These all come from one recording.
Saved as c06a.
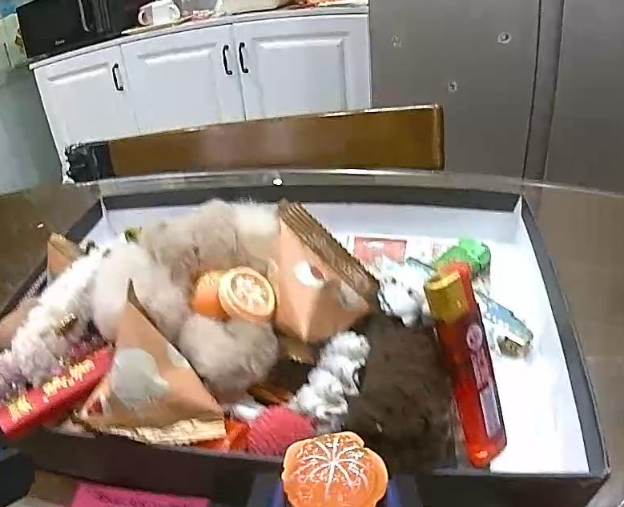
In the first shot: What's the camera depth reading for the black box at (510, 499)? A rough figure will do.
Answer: 148 millimetres
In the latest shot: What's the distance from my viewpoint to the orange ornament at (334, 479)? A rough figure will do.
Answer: 108 millimetres
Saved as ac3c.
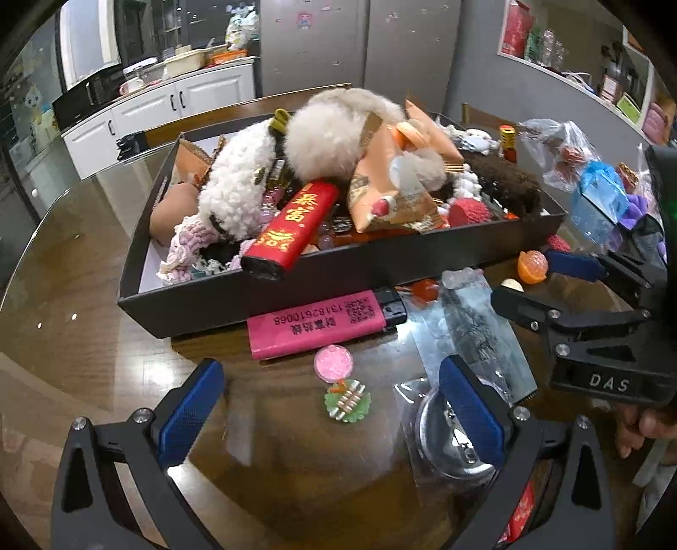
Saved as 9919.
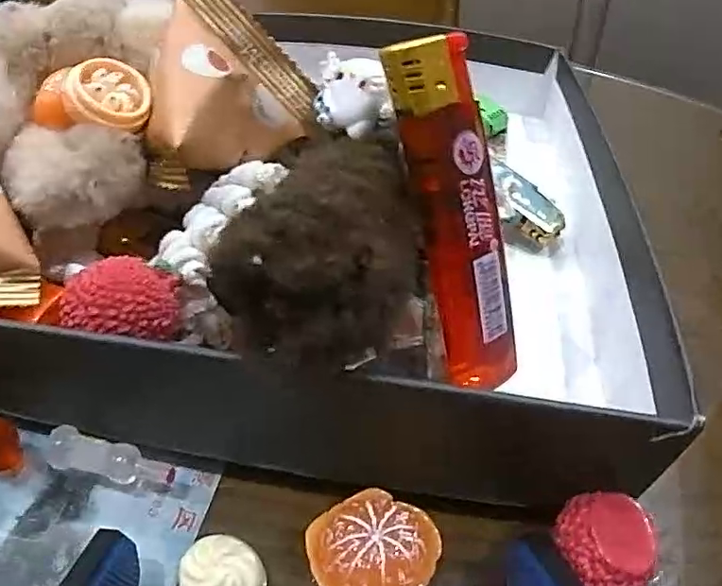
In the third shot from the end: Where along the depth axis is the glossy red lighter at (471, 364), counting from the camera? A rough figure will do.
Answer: 168 millimetres
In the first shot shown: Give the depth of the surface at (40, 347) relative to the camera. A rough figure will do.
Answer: 205 millimetres
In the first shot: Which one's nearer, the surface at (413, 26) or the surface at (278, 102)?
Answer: The surface at (413, 26)
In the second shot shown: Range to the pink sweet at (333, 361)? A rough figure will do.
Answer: 118 millimetres
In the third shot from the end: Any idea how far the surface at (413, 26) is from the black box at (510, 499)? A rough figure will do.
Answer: 1104 millimetres
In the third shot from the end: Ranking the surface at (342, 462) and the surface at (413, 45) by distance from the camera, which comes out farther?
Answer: The surface at (413, 45)
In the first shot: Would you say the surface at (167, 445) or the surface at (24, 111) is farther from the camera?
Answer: The surface at (24, 111)
